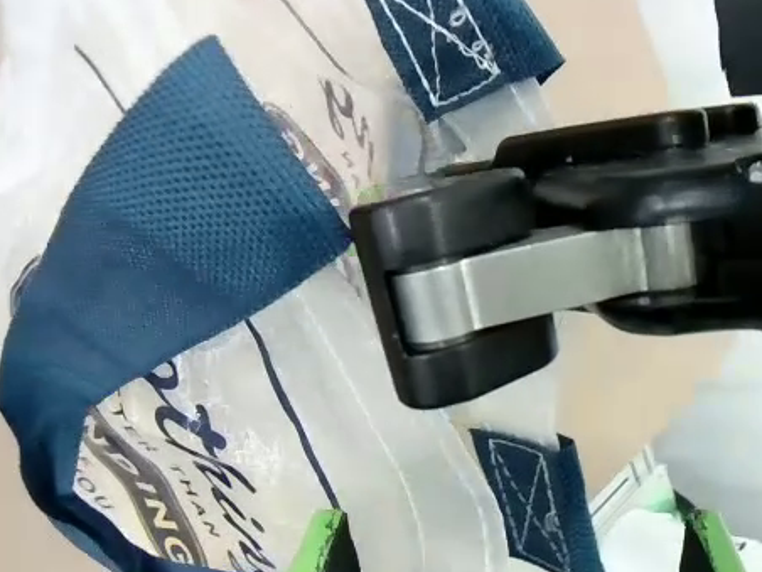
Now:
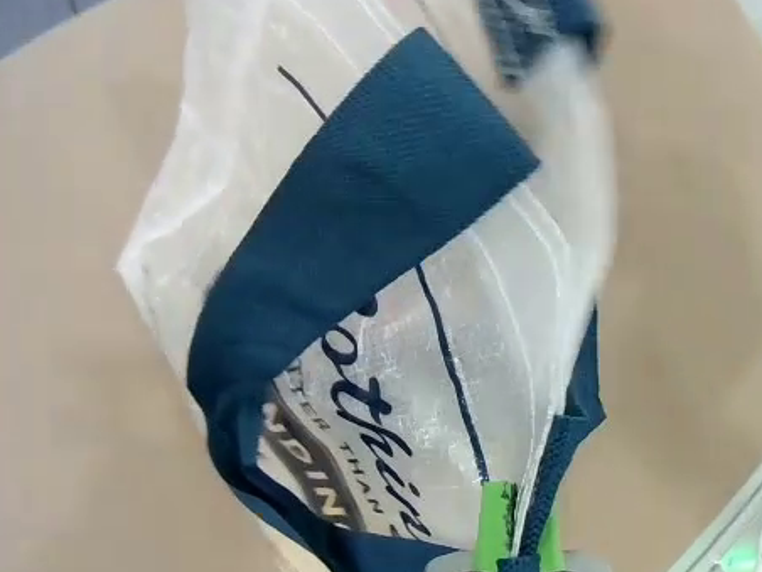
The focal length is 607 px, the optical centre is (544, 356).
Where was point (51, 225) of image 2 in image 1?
out of view
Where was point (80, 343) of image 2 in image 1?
out of view
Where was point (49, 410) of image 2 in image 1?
out of view
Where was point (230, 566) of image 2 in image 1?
[58, 542]
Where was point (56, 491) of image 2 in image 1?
out of view
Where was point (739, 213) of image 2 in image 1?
hidden
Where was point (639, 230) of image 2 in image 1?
hidden
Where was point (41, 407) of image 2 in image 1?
out of view
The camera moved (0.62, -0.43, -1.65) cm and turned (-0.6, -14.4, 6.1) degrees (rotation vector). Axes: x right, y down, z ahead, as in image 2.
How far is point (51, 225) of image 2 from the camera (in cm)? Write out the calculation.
Same point in image 1: out of view, so can't triangulate
Depth ≈ 28.6 cm
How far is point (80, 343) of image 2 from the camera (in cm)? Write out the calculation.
Same point in image 1: out of view, so can't triangulate
Depth ≈ 29.8 cm
